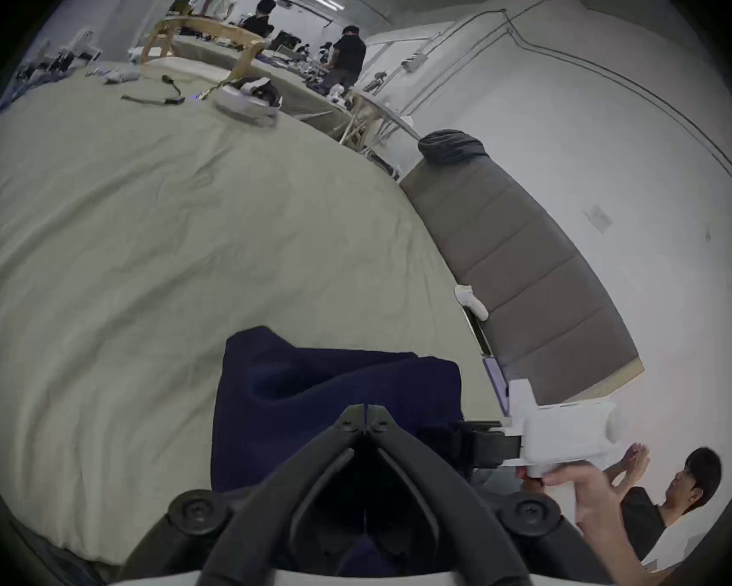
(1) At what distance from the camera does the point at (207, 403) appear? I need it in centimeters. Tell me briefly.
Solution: From the viewpoint of this photo, the point at (207, 403) is 15.7cm away.
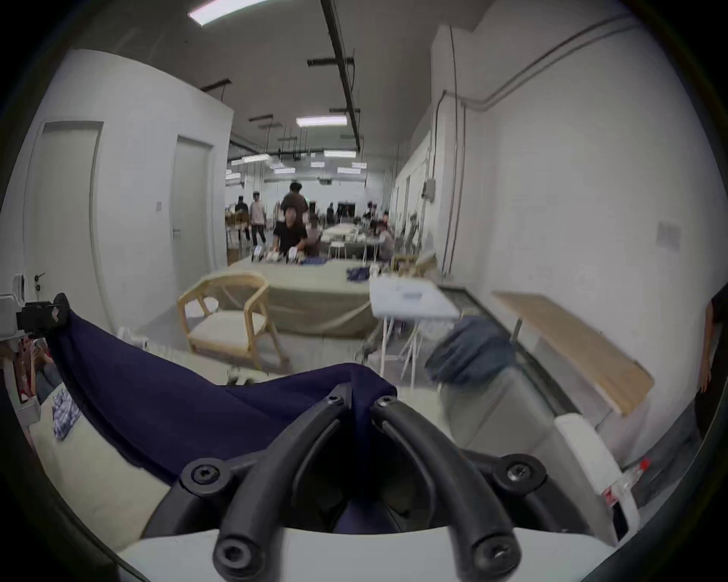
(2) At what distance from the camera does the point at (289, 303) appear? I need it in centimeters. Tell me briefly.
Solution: From the viewpoint of this photo, the point at (289, 303) is 183.6cm away.
